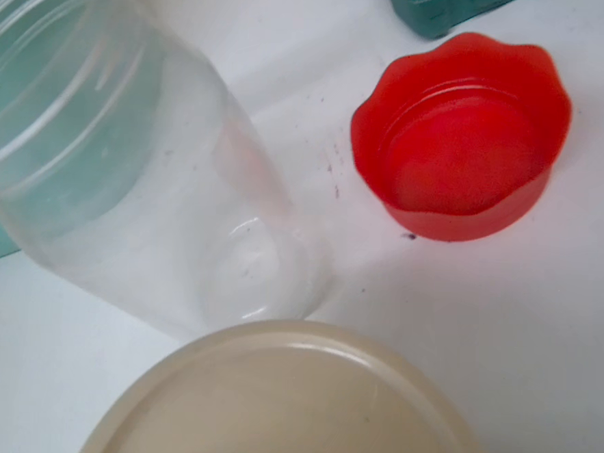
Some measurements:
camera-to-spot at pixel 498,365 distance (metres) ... 0.155
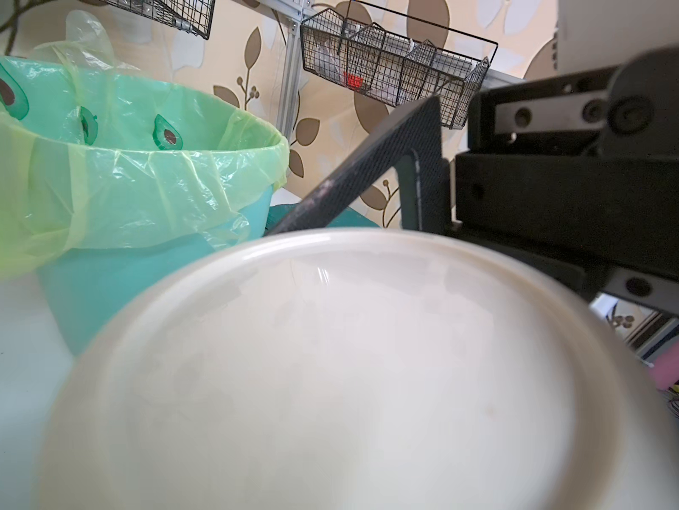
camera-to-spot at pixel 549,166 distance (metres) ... 0.090
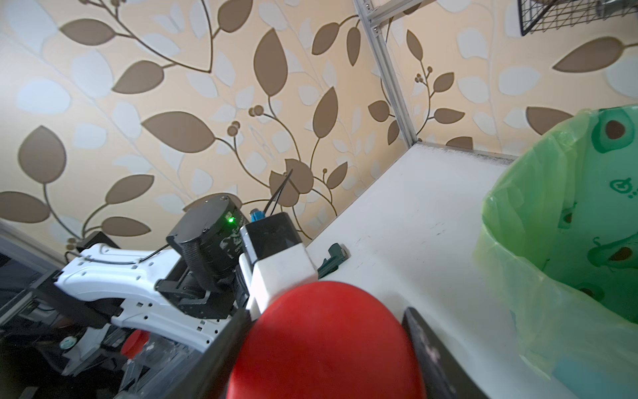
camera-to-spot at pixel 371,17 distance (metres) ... 0.662
